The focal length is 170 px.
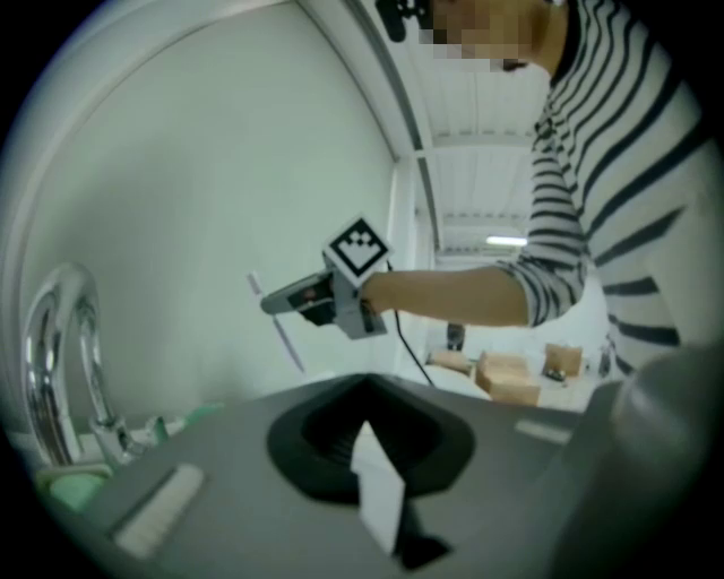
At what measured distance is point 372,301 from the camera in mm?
225

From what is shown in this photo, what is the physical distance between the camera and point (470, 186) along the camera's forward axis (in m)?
1.896

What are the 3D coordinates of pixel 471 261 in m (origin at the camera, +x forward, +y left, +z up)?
(3.571, -2.520, 0.639)

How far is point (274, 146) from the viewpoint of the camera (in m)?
0.400

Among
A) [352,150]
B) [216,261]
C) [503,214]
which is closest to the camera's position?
[216,261]

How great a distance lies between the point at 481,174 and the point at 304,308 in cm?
257.1

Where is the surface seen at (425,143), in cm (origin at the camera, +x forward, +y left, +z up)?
(127.7, -59.9, 139.6)

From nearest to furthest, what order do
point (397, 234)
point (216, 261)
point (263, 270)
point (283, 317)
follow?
point (216, 261) < point (263, 270) < point (283, 317) < point (397, 234)

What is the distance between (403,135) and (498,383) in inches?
97.08

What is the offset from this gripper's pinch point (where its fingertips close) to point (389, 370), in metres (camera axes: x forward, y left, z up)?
(1.088, -0.191, -0.556)

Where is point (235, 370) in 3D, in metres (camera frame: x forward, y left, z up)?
(0.357, 0.329, -0.211)

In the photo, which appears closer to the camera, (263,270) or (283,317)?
(263,270)

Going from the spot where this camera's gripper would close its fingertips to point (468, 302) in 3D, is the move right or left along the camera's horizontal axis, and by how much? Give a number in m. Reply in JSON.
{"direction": "right", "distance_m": 0.108}

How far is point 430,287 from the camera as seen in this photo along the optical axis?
0.192m

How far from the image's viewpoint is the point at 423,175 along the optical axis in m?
1.877

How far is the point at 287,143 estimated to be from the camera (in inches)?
17.24

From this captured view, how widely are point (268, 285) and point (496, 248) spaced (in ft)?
14.493

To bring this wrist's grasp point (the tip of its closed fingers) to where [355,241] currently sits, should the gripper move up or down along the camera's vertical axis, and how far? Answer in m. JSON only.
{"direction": "up", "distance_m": 0.106}

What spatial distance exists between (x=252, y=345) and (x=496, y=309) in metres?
0.529

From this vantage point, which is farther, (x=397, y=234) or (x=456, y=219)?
(x=456, y=219)

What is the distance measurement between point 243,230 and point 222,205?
0.082 m

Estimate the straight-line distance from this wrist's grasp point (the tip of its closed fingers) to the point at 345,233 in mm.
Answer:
137

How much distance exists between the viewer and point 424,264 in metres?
2.168

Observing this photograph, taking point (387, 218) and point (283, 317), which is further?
point (387, 218)

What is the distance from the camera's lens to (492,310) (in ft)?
0.513

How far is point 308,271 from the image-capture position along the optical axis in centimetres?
59.5

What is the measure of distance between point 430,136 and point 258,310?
1.883 meters
